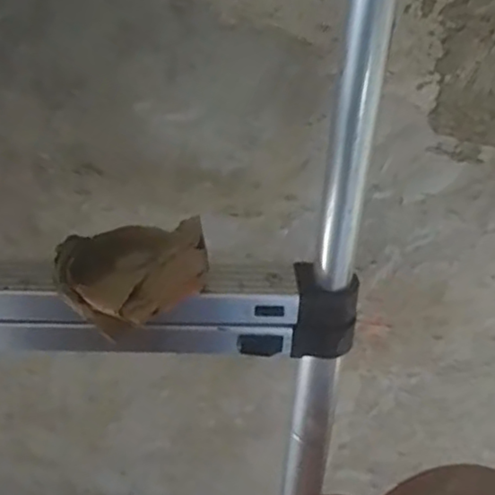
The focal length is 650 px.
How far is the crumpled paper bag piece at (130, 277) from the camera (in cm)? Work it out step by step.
Endpoints: (59, 292), (209, 266)
Real size ≈ 10.9 cm
Apparent size = √((209 - 59)² + (292 - 266)²) = 152 px
Depth = focal length × real size / apparent size = 650 × 10.9 / 152 = 46.6 cm
